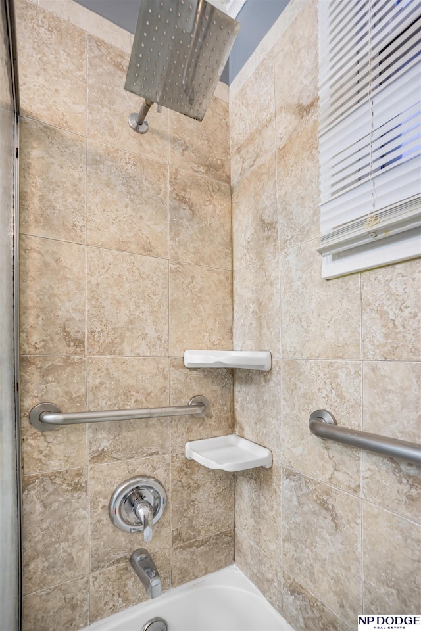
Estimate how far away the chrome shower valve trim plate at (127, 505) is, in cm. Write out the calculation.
Edges: (108, 504), (166, 504)
True size ~ 18.0 cm
Size in the image = 166 - 108 = 58 px
Focal length ~ 320 px
Distance = focal length * true size / size in the image = 320 * 18.0 / 58 = 99.3 cm
